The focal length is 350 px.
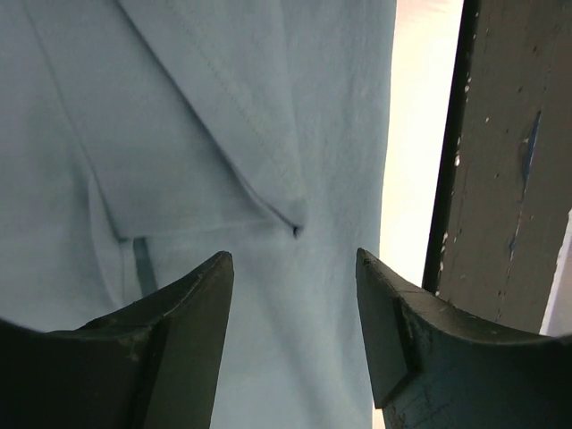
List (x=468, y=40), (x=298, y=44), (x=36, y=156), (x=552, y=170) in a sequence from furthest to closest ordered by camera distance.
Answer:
(x=552, y=170), (x=468, y=40), (x=298, y=44), (x=36, y=156)

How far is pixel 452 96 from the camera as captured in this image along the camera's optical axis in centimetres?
21.7

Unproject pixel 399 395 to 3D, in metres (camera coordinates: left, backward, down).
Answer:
(-0.027, -0.085, 0.044)

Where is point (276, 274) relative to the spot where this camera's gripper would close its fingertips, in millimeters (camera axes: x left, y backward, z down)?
(9, -62, 17)

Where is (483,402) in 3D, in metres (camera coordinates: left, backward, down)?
(-0.030, -0.053, 0.029)

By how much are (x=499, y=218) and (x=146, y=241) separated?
0.795ft

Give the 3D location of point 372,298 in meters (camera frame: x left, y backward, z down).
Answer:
(-0.027, -0.115, 0.028)

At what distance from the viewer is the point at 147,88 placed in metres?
0.162

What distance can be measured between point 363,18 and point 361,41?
0.037ft

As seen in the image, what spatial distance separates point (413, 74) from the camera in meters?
0.205

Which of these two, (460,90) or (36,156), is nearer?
(36,156)

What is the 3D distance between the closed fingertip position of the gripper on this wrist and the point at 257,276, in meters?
0.065

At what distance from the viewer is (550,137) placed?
0.247 m

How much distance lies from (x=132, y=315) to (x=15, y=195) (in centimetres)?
12.1

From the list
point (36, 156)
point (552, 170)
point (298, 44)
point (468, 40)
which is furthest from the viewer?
point (552, 170)

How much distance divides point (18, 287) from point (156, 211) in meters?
0.075

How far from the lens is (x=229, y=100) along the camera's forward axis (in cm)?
17.5

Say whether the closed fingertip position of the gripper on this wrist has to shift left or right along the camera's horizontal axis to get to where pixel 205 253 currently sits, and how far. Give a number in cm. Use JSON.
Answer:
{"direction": "left", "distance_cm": 4.8}

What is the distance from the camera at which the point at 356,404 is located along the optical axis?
0.879ft

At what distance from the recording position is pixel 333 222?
212 millimetres

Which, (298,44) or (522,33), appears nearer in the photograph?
(298,44)

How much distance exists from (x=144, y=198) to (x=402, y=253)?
0.551ft

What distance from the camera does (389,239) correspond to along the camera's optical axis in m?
0.234

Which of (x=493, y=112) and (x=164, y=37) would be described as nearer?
(x=164, y=37)

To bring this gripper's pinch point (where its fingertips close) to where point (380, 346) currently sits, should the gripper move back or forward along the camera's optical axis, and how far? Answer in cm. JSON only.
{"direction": "back", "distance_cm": 4.5}

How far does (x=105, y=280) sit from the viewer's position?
178 millimetres

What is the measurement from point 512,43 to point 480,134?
0.058 metres
